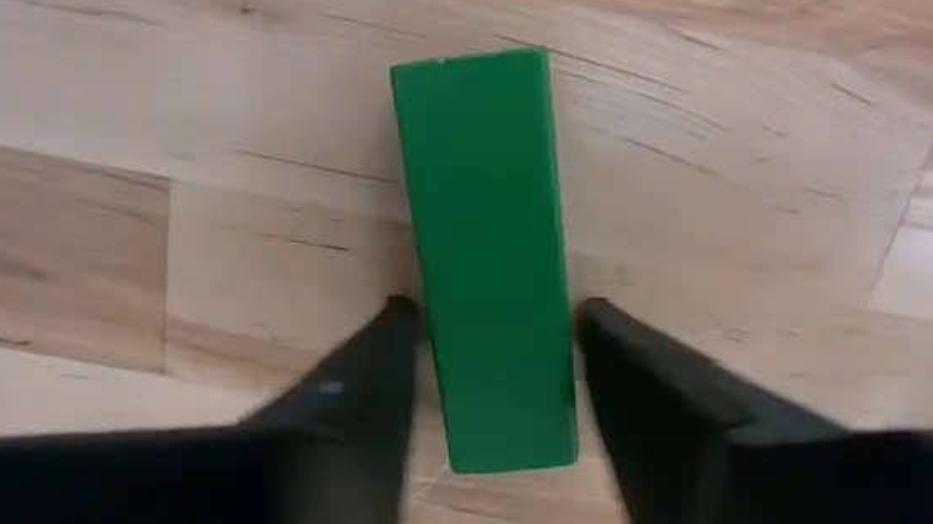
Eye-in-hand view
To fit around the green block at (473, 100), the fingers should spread 22 millimetres.
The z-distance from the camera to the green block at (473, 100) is 81 millimetres.
